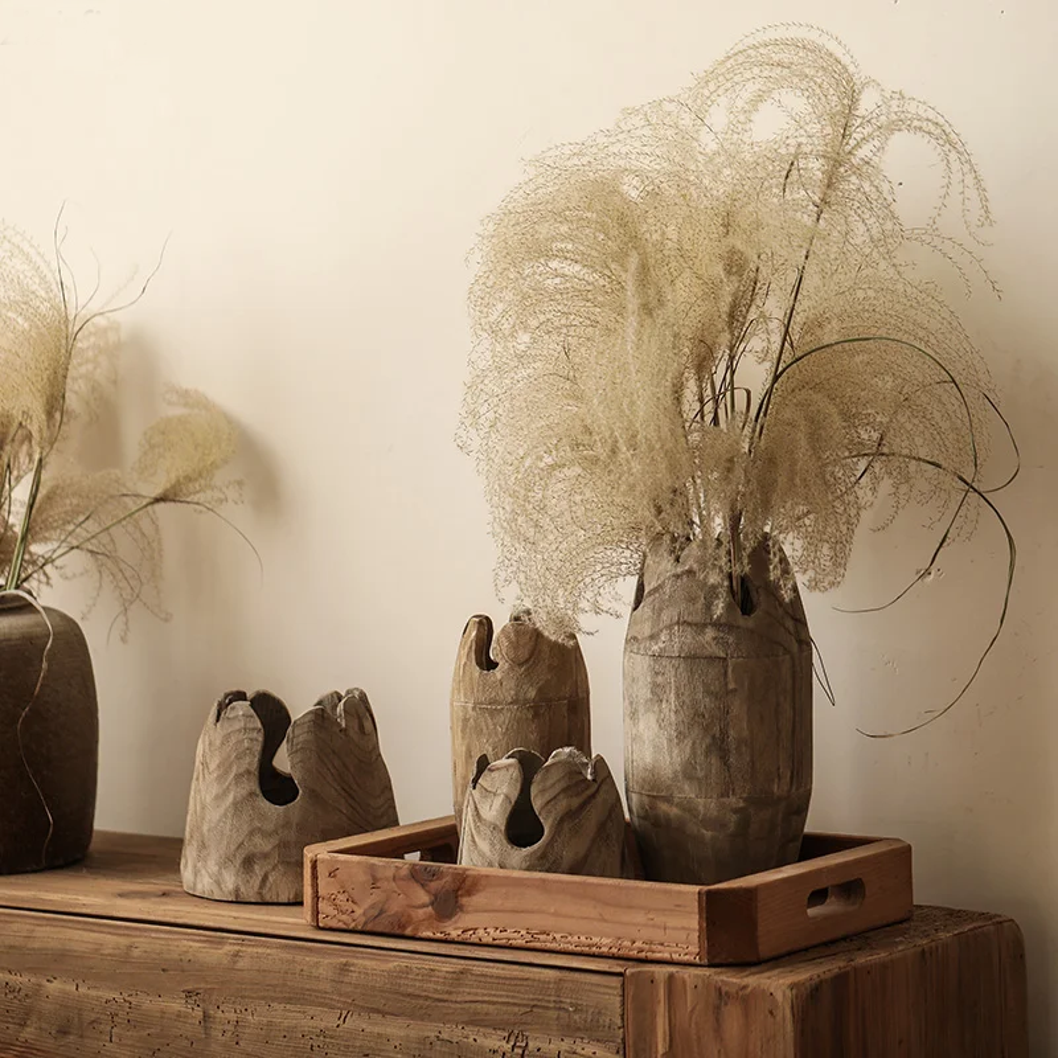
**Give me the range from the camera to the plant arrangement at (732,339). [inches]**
79.4 in

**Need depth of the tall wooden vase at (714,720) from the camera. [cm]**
198.2 cm

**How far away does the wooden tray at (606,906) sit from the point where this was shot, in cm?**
190.6 cm

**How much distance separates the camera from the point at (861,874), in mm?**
1995 mm

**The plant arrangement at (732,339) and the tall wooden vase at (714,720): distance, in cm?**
31.7 cm

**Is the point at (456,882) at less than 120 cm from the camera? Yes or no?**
no

